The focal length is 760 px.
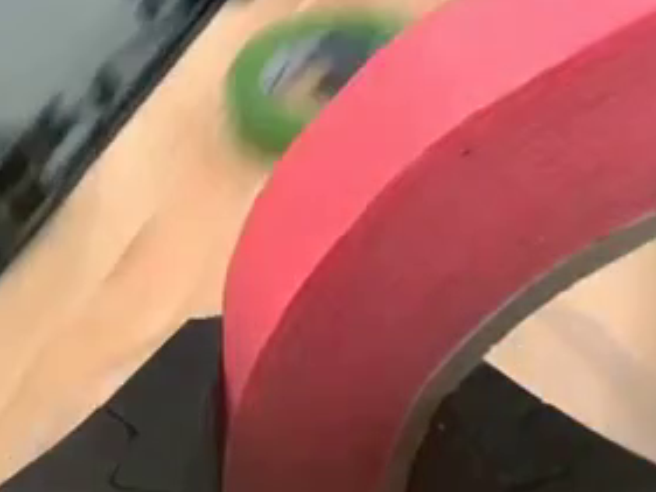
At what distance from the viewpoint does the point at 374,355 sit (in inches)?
2.95

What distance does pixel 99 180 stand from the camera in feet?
1.387

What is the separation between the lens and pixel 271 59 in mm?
448

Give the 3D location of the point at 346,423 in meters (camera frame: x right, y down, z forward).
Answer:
(0.002, 0.018, 0.078)

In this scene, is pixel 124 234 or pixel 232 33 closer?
pixel 124 234

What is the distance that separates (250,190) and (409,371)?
0.336 metres

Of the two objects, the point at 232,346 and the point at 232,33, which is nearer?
the point at 232,346

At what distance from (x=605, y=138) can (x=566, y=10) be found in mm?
12

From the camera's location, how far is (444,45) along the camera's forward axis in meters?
0.075

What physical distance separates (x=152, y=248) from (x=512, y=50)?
335mm

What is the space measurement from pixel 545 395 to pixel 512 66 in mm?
267

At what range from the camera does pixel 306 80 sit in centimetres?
44.8

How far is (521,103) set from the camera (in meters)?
0.064

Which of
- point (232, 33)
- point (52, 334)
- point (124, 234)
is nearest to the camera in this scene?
point (52, 334)

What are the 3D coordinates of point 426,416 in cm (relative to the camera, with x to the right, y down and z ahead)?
(1.0, 1.8, 8.1)

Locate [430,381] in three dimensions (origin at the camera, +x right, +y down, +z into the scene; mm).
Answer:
(10, 14, 80)

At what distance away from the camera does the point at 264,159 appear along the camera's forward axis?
1.382ft

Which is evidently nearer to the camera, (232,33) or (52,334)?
(52,334)

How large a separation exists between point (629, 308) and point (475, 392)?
0.280 meters

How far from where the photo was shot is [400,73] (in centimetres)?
7.7

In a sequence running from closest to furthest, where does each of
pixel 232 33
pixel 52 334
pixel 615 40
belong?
pixel 615 40 → pixel 52 334 → pixel 232 33

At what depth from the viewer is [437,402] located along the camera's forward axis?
8.1 cm
